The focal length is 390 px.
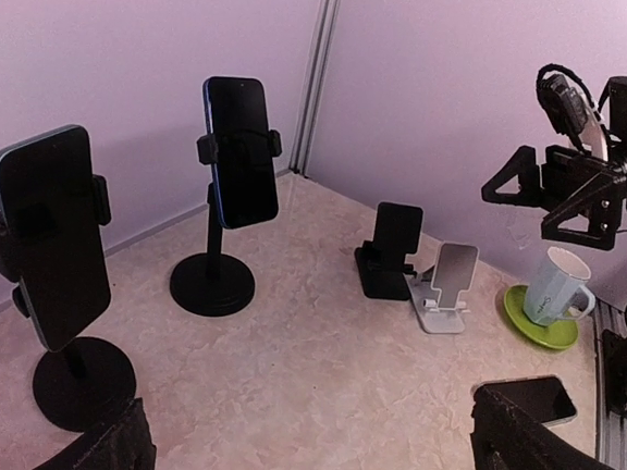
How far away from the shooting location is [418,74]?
2.263 feet

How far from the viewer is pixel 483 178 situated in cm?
70.1

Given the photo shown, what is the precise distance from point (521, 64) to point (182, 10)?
57.3 cm

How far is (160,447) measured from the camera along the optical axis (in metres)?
0.29

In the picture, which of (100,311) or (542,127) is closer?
(100,311)

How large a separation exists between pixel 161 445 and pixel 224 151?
0.919 feet

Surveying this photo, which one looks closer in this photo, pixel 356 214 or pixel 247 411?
pixel 247 411

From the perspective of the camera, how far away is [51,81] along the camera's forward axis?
13.49 inches

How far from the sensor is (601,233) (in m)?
0.26

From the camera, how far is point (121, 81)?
0.43m

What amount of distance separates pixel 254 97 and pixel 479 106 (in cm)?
48.0

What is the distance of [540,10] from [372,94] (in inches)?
15.09

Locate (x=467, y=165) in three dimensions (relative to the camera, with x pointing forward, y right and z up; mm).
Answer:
(708, 303, 135)

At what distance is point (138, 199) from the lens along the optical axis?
1.787 feet

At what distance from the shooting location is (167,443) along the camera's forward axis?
0.987 ft

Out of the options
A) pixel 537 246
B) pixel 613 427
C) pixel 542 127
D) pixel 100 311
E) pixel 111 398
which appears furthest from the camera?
pixel 537 246

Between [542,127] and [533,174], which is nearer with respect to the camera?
[533,174]

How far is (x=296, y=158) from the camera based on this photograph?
900 millimetres

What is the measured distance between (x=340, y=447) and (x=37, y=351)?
341mm

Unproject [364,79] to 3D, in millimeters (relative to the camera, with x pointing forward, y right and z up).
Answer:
(754, 106, 323)

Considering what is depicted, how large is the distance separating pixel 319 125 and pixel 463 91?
13.22 inches

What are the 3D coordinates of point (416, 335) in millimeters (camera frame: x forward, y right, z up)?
(487, 137, -133)

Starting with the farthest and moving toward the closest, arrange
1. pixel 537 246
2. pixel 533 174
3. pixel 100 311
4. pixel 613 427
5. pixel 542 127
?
1. pixel 537 246
2. pixel 542 127
3. pixel 613 427
4. pixel 533 174
5. pixel 100 311
